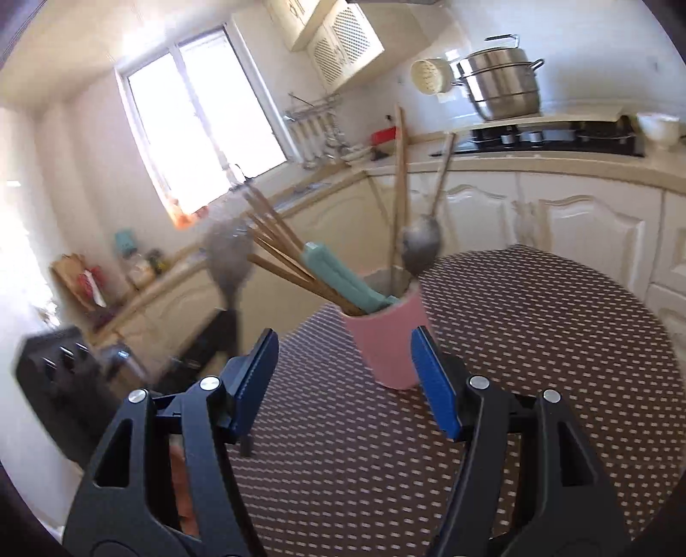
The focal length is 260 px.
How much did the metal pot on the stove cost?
The photo can't show what the pot cost.
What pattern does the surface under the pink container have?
It is dark brown with rows of small, light dashes.
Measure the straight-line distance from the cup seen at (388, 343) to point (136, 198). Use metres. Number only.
1.77
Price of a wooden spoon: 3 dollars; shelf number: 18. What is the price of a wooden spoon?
3 dollars
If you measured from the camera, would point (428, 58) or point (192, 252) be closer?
point (428, 58)
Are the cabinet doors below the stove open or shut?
Shut
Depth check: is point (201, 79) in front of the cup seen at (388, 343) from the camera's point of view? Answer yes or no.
No.
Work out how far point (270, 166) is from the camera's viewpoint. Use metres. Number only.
1.68
